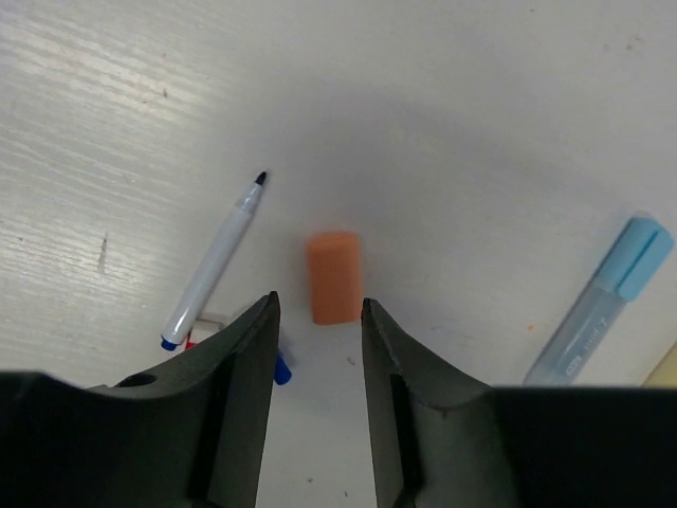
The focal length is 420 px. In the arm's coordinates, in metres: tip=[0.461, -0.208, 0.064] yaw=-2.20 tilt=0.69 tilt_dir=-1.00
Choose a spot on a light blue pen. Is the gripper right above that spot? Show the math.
Light blue pen: pixel (645, 242)
Where the gripper would land: (296, 270)
Gap right in the image ≈ 0.189 m
Gap up in the image ≈ 0.009 m
Image right, in the arm's axes = (cos(yaw), sin(yaw)) = (cos(-2.20), sin(-2.20)) = (-0.589, -0.808)
Image up, in the arm's axes = (-sin(yaw), cos(yaw)) = (0.808, -0.589)
Move = gap right × image right + gap up × image up = 0.189 × (-0.589, -0.808) + 0.009 × (0.808, -0.589) = (-0.104, -0.158) m
New position = tip + move = (0.461, -0.208) + (-0.104, -0.158) = (0.357, -0.366) m
Distance to move = √((-0.104)² + (-0.158)²) = 0.189 m
Lined up (within 0.02 m)? 0.189 ≥ 0.02, so no
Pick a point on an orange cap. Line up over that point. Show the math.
Orange cap: pixel (332, 253)
Where the gripper would land: (296, 270)
Gap right in the image ≈ 0.015 m
Gap up in the image ≈ 0.011 m
Image right, in the arm's axes = (cos(yaw), sin(yaw)) = (cos(-2.20), sin(-2.20)) = (-0.589, -0.808)
Image up, in the arm's axes = (-sin(yaw), cos(yaw)) = (0.808, -0.589)
Move = gap right × image right + gap up × image up = 0.015 × (-0.589, -0.808) + 0.011 × (0.808, -0.589) = (0.000, -0.019) m
New position = tip + move = (0.461, -0.208) + (0.000, -0.019) = (0.461, -0.227) m
Distance to move = √(0.000² + (-0.019)²) = 0.019 m
Lined up before moving (within 0.02 m)? 0.019 < 0.02, so yes
